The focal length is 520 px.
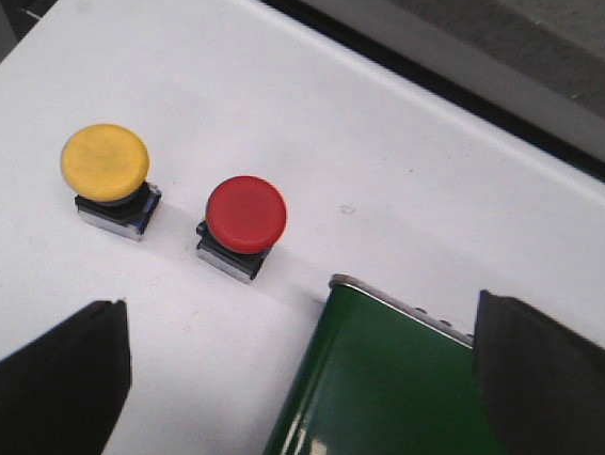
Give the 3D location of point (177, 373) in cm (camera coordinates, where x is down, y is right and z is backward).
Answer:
(7.9, -6.8, -28.7)

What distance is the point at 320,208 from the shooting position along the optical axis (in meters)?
0.334

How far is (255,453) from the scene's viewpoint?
28.1 cm

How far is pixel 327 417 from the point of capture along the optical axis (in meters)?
0.230

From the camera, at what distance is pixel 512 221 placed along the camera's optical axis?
1.190 ft

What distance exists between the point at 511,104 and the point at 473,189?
7.0 cm

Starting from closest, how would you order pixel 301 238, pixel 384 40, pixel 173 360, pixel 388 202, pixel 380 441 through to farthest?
pixel 380 441
pixel 173 360
pixel 301 238
pixel 388 202
pixel 384 40

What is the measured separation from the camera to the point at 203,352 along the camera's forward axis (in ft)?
0.960

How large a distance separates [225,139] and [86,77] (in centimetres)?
9.4

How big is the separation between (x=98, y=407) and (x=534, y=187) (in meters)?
0.352

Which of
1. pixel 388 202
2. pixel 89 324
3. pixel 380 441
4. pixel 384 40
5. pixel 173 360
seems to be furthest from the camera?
pixel 384 40

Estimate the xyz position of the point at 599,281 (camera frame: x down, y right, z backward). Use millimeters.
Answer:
(37, 202, -362)

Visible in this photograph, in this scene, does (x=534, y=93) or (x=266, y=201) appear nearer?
(x=266, y=201)

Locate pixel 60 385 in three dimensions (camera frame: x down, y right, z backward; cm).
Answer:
(2.4, -3.7, -8.1)

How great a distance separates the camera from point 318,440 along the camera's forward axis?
227 millimetres

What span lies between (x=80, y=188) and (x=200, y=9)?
189 millimetres

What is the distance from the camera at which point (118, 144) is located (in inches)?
9.60

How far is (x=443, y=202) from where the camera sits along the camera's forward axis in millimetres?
355

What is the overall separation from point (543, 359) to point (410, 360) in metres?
0.164

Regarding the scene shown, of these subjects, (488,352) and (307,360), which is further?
(307,360)

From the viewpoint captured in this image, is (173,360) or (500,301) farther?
(173,360)

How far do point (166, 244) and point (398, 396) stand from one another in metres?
0.156

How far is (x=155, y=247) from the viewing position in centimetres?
30.7
